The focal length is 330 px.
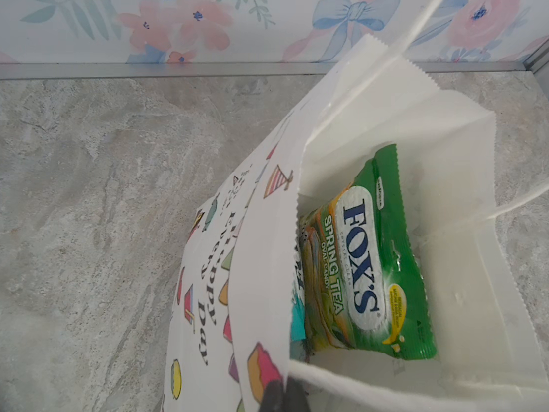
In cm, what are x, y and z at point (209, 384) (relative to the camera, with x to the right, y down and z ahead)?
(-2.6, 6.8, 13.7)

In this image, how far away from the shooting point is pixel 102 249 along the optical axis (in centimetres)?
36.5

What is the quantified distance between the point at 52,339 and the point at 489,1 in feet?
2.524

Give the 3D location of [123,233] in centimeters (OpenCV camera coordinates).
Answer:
(-16.6, 2.8, 37.5)

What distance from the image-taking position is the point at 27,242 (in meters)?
0.352

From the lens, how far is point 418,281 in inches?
7.72

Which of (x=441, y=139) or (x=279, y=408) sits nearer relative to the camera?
(x=279, y=408)

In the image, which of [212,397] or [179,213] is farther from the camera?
[179,213]

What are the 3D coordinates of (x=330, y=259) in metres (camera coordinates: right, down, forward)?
(0.041, 0.036, 0.238)

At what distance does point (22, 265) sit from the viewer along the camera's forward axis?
1.126 feet

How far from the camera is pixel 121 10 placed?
417 mm

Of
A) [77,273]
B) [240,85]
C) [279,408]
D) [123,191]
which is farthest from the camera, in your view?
[240,85]

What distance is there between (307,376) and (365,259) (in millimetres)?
135

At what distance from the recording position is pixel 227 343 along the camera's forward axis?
0.122m

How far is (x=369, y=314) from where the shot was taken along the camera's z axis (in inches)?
8.18

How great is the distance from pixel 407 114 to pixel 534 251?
0.474 metres

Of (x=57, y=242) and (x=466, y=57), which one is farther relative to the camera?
(x=466, y=57)

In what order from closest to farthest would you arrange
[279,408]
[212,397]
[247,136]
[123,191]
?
[279,408]
[212,397]
[123,191]
[247,136]

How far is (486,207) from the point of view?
0.211m

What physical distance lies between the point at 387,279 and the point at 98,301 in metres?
0.292

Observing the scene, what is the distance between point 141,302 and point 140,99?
0.244 metres

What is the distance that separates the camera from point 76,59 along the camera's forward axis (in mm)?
458

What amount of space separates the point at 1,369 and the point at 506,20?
877 mm
